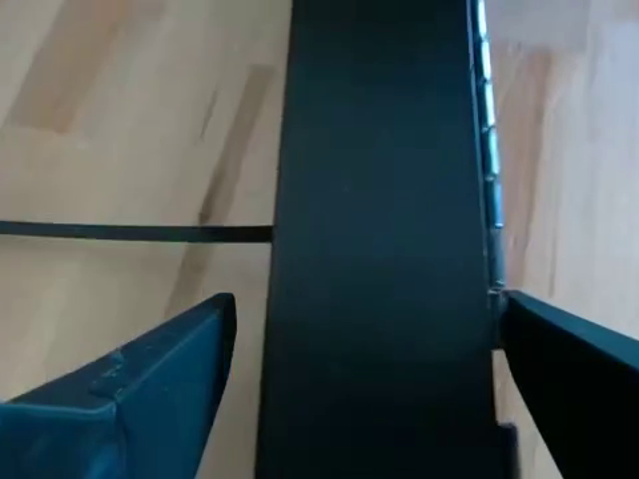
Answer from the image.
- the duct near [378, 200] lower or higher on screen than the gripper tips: Higher.
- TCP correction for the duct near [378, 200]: Right 0 centimetres; up 3 centimetres.
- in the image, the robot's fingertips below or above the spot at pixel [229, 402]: Above.
